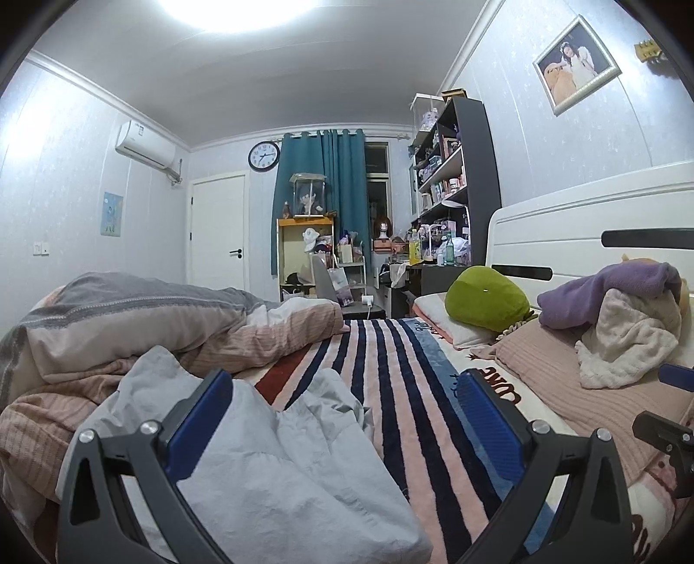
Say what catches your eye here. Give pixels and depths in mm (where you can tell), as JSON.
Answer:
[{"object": "purple garment", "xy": [578, 295]}, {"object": "green cushion", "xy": [488, 297], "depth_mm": 846}, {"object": "striped blanket", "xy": [391, 391], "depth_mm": 570}, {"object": "cream garment", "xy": [629, 343]}, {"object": "crumpled light grey garment", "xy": [278, 469], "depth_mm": 210}, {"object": "white headboard", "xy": [586, 234]}]

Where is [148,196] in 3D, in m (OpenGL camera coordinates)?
(-2.261, 1.104, -2.288)

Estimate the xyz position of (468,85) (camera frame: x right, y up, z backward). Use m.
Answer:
(0.973, 1.640, -1.454)

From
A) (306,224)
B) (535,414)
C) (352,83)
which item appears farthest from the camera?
(306,224)

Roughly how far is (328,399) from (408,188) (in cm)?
314.5

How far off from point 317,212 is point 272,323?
7.251 feet

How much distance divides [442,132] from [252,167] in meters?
2.42

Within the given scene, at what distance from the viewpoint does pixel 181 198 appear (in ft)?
9.69

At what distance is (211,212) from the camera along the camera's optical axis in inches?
123.69

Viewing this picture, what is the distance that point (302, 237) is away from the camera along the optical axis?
299.5 cm

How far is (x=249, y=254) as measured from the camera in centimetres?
319.1

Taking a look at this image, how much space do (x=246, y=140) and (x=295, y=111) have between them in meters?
0.89

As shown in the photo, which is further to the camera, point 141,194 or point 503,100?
point 141,194

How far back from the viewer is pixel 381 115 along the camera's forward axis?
2.72 m

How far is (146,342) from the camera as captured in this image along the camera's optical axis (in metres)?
0.42

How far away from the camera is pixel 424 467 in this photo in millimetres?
307

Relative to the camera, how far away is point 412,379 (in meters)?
0.61

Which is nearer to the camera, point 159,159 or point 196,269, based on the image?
point 159,159
